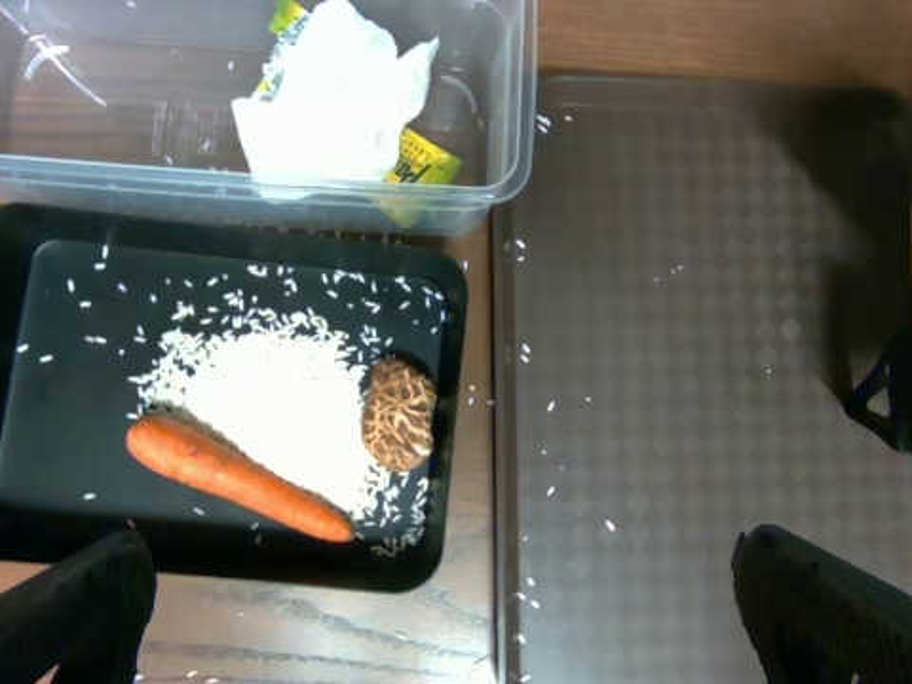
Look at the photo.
**Side offset from my fingertips to the white tissue? No need to be exact. Don't use digits.**
seven centimetres left

**What's the straight-line gap from fingertip to the black tray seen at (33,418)? No need to be exact. Don't use digits.**
thirty-five centimetres

**After a 20 centimetres push forward along its pointing axis, is the end effector still shy of the white tissue? (Y/N)**
Y

